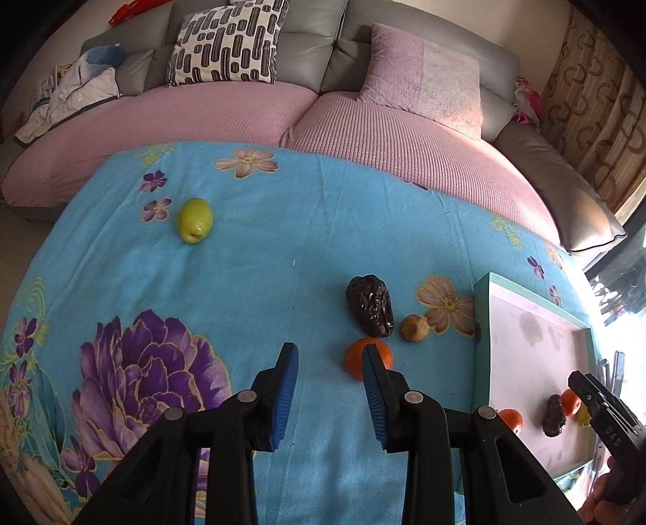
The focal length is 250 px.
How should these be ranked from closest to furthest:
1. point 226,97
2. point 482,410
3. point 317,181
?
1. point 482,410
2. point 317,181
3. point 226,97

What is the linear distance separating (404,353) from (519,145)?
0.956 m

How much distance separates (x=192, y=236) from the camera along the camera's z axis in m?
0.213

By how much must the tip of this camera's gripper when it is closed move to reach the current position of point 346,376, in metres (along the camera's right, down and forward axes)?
(0.015, 0.037, 0.055)

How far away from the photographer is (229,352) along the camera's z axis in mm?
177

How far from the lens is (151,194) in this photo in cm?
24.3

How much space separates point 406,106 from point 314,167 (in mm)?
480

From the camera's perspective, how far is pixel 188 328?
0.180m

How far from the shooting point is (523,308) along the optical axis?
0.838ft

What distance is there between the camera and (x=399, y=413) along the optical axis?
69 mm

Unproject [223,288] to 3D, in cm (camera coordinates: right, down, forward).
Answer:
(-9.1, 0.4, 20.5)

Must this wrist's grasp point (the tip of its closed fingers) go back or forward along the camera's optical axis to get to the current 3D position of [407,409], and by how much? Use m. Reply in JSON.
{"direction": "back", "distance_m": 0.061}

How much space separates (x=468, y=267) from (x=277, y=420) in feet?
0.967

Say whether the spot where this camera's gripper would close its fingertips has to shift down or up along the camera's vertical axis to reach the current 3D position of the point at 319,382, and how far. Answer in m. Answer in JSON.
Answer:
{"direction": "down", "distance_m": 0.040}

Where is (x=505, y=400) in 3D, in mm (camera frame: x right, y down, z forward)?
(186, 122, 189)

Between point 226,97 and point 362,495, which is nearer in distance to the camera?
point 362,495

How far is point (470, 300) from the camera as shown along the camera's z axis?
0.834 ft

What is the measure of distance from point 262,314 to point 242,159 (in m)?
0.239

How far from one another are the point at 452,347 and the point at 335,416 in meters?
0.133

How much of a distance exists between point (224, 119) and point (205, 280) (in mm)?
393

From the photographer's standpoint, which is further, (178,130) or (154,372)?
(178,130)

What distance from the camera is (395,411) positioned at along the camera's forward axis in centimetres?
7.0

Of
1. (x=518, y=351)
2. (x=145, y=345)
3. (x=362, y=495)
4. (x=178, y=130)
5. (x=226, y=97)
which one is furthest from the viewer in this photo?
(x=226, y=97)

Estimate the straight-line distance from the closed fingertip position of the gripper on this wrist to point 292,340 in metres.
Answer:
0.070

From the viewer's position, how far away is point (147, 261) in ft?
0.654

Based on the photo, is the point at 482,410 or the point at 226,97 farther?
the point at 226,97

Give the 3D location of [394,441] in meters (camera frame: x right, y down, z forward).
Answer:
(0.020, 0.047, 0.061)
